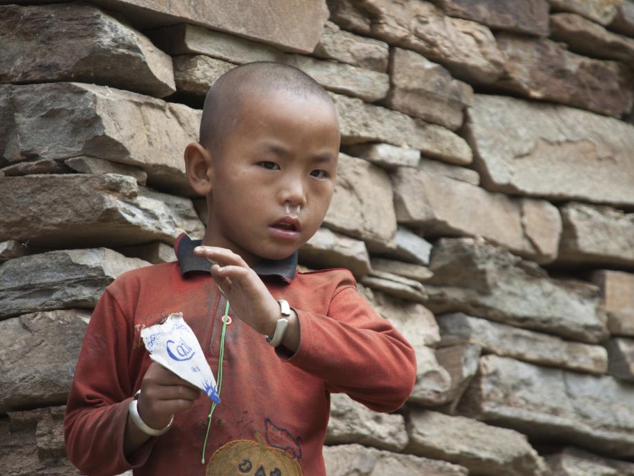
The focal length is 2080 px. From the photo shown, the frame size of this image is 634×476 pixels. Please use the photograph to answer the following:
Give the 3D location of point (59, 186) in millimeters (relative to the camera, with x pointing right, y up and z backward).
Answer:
(-643, 129, -5199)

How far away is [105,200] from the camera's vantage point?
5.14m

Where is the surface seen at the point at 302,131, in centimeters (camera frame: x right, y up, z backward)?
(-3, 22, -432)

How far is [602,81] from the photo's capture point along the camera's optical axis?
26.8 feet

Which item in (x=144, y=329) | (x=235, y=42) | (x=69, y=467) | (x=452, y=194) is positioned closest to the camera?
(x=144, y=329)

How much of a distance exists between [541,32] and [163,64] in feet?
7.96

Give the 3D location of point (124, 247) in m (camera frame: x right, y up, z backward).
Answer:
(-0.51, -0.03, -5.51)

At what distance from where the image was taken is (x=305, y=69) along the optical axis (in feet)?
21.0

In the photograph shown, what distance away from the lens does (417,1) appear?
23.5 feet

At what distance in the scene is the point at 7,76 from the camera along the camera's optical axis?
17.9 feet

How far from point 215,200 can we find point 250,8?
161cm

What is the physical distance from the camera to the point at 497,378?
705 cm

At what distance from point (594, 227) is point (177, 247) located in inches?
138

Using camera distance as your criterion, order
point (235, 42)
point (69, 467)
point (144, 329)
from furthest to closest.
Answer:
point (235, 42) → point (69, 467) → point (144, 329)

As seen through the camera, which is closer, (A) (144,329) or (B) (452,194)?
(A) (144,329)

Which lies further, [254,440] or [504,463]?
[504,463]

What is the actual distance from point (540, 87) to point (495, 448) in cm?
157

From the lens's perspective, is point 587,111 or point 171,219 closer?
point 171,219

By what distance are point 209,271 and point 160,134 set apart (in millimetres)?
1258

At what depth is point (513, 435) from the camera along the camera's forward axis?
701 centimetres

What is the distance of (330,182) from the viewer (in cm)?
443

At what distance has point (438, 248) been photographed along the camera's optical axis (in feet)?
23.4

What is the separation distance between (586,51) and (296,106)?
401cm
